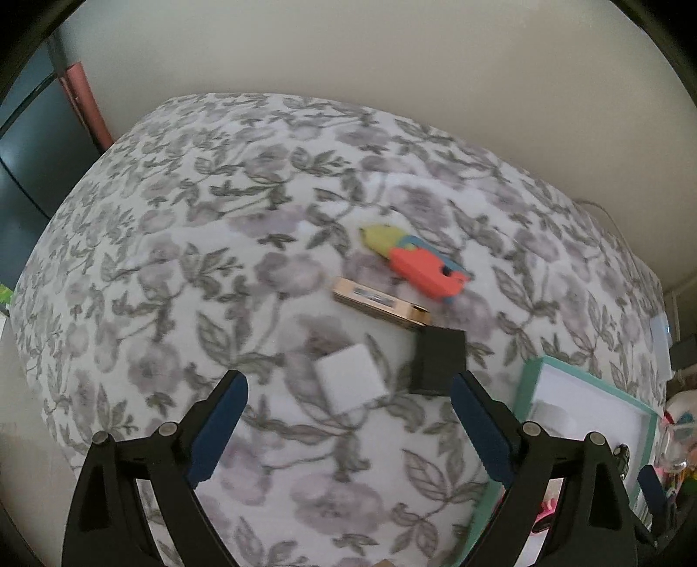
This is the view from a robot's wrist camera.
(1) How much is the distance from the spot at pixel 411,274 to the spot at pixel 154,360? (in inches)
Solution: 10.0
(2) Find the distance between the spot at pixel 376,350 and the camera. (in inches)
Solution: 8.5
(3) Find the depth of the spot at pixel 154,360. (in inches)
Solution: 8.0
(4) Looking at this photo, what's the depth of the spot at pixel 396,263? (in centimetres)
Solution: 23.1
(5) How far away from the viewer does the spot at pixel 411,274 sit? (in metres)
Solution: 0.227
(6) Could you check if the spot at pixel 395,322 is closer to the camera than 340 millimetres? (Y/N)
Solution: Y
